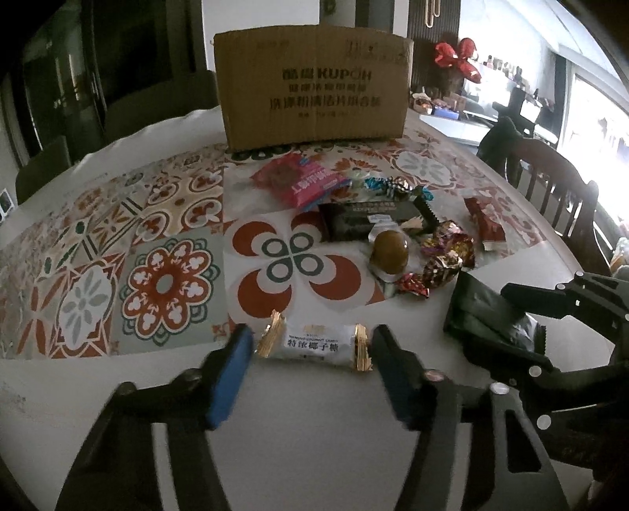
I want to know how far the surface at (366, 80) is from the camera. approximately 0.21 m
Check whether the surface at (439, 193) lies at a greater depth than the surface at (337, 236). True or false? true
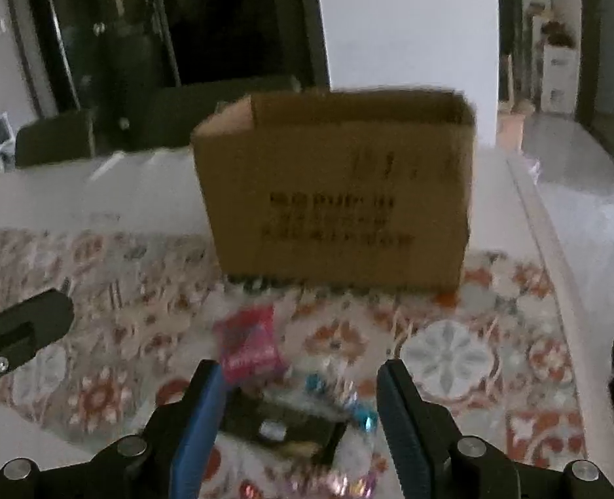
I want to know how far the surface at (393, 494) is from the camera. approximately 0.21 m
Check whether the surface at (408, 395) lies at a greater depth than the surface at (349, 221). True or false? false
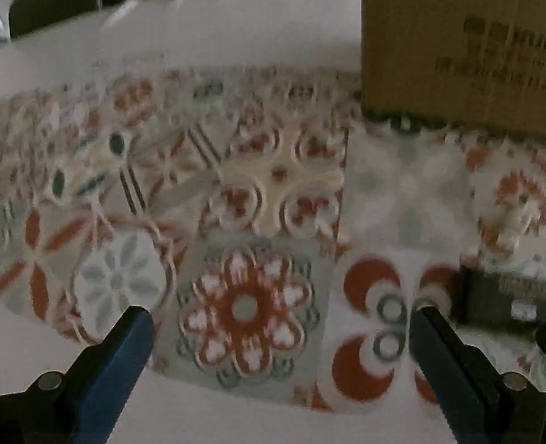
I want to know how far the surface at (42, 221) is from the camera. approximately 0.25 m
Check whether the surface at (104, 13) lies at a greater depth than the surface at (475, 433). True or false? true
